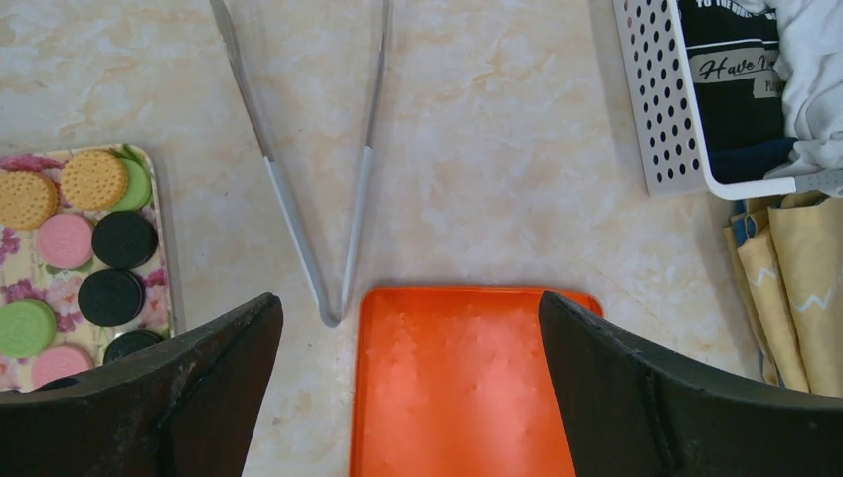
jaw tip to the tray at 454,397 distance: 24 cm
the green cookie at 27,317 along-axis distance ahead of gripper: 9 cm
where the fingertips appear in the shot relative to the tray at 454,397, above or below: above
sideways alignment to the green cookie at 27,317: 31 cm to the left
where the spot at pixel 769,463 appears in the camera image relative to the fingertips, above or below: below
